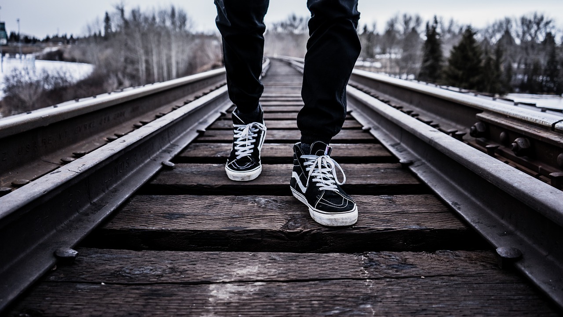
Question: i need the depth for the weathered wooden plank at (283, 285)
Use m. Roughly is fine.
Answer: 0.81 m from the camera.

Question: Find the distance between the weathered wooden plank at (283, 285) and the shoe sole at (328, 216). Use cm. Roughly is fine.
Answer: ~23 cm

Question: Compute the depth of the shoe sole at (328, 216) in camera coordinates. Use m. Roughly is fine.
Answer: The shoe sole at (328, 216) sits about 0.98 m away.

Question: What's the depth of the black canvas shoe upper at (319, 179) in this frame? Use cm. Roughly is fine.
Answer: That's 107 cm.

